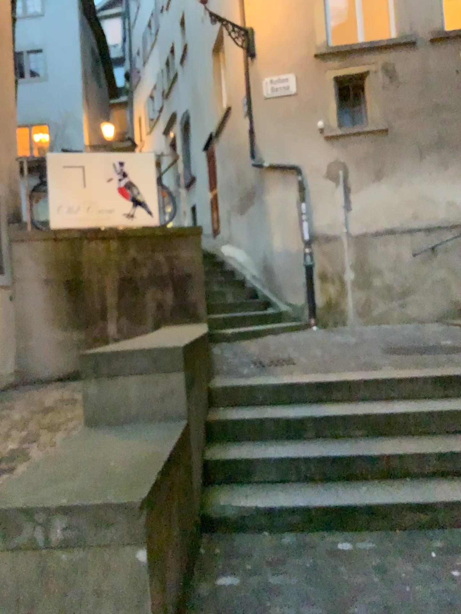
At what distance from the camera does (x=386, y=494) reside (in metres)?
2.70

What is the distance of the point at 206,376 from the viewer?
138 inches

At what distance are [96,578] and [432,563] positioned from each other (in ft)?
5.14

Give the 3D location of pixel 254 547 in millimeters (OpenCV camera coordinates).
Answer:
(120, 1180, 2475)

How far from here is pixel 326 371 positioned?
3822mm

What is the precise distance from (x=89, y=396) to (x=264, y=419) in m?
1.28

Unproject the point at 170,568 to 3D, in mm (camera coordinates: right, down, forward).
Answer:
(-190, 863, 1665)

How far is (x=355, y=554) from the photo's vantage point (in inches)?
92.7

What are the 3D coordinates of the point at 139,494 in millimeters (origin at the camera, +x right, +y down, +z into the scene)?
(-262, 563, 1503)

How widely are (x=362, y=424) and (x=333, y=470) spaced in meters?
0.42

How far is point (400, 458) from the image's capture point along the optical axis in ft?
9.59

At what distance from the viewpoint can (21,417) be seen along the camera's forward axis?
388cm

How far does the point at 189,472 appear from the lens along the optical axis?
262 cm

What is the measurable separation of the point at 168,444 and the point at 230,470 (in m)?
1.11

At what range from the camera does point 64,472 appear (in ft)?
5.62

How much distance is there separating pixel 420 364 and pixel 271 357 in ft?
4.40

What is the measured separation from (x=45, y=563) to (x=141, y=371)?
1.08 metres

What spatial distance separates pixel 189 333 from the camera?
3311mm
